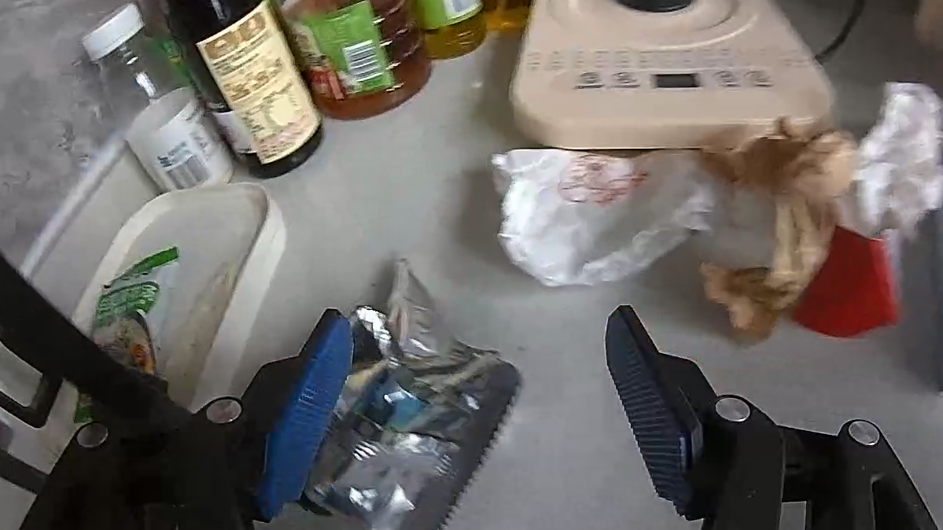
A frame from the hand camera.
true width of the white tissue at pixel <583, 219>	3.0 in.
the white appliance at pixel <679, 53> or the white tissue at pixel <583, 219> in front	The white tissue.
